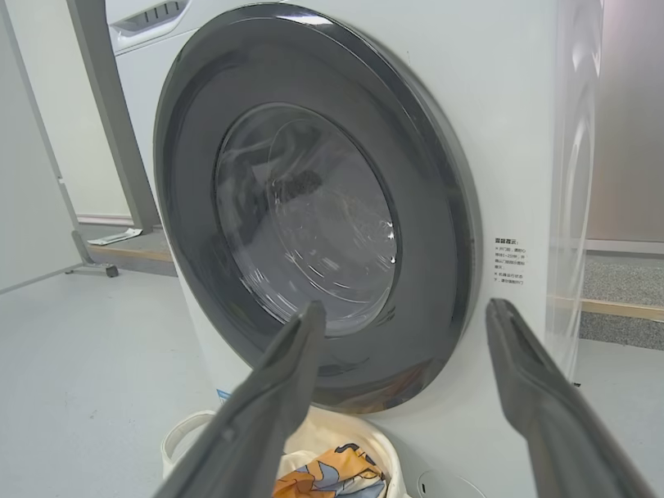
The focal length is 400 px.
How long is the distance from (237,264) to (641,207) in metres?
1.131

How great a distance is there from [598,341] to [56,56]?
109.61 inches

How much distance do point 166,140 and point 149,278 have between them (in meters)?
1.693

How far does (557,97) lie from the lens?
1.048ft

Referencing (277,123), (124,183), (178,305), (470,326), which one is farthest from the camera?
(124,183)

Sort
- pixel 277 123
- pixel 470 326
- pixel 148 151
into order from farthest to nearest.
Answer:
pixel 148 151 → pixel 277 123 → pixel 470 326

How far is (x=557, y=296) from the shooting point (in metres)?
0.431

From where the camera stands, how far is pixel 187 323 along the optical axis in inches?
60.94

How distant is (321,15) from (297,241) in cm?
30.4

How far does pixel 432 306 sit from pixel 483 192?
130mm

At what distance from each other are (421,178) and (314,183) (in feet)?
0.629

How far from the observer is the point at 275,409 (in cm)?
8.0

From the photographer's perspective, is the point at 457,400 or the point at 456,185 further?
the point at 457,400

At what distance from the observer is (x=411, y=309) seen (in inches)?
17.33

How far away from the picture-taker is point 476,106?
355 millimetres

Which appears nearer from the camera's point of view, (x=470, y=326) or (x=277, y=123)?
(x=470, y=326)

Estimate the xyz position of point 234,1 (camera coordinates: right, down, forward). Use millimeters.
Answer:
(-110, -286, 488)

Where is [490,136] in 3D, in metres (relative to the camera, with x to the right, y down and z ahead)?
(0.146, -0.105, 0.356)

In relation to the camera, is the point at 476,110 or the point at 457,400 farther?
the point at 457,400

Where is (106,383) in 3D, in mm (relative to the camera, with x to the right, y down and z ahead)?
(-630, 383, 1249)

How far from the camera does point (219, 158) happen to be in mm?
602

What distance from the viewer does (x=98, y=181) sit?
2.553 metres

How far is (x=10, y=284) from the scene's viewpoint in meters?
2.015
